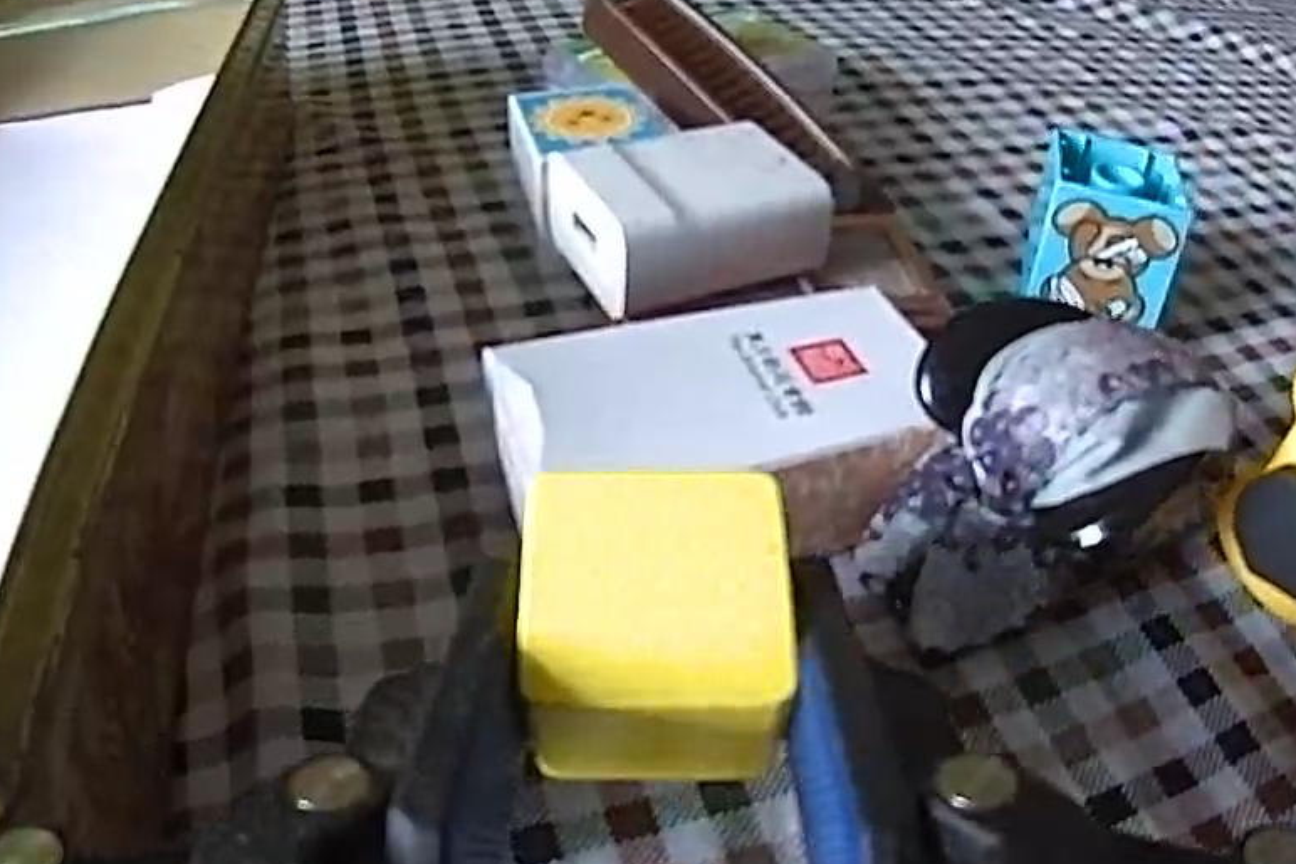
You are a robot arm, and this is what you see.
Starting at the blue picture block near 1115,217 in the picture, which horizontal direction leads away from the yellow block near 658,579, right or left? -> Right.
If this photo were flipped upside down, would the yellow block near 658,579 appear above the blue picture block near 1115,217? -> Yes.
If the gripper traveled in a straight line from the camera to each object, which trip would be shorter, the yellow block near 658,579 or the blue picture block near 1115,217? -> The yellow block.
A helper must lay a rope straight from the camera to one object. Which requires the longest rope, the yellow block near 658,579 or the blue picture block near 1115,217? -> The blue picture block.
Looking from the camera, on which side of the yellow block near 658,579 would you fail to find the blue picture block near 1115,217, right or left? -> Left.
